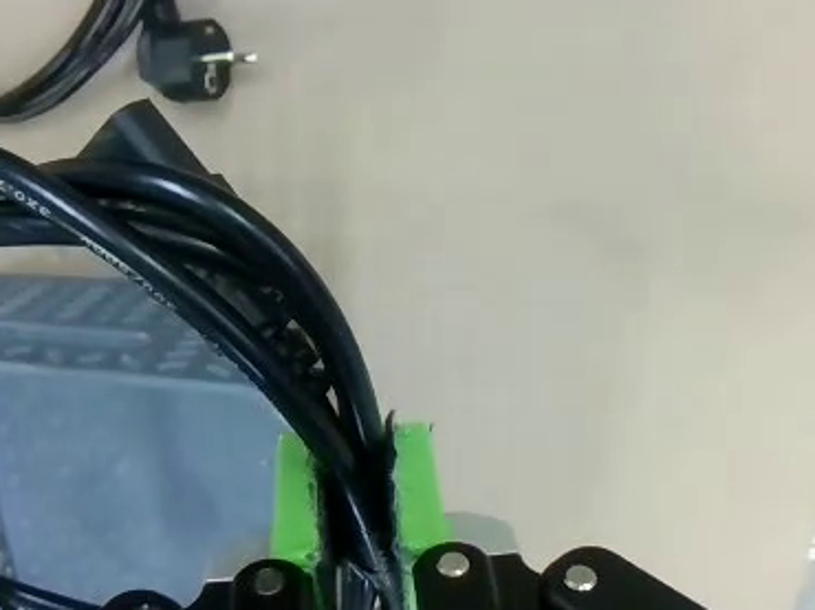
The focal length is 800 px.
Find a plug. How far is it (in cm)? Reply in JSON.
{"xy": [186, 58], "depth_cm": 33.3}
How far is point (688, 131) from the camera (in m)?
0.358
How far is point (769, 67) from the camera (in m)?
0.345
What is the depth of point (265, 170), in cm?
37.8
